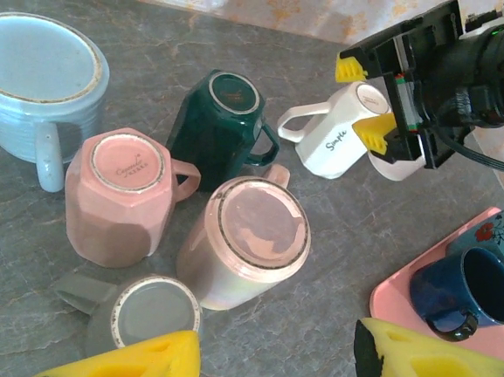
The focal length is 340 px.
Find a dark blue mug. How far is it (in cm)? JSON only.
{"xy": [463, 292], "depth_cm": 36.2}
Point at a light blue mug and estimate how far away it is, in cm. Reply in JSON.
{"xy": [51, 70], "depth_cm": 26.8}
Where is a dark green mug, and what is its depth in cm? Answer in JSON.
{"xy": [220, 122], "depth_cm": 29.2}
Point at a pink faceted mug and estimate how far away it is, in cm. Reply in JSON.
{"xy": [123, 192], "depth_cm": 22.2}
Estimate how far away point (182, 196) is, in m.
0.342
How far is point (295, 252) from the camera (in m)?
0.252
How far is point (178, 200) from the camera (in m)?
0.341
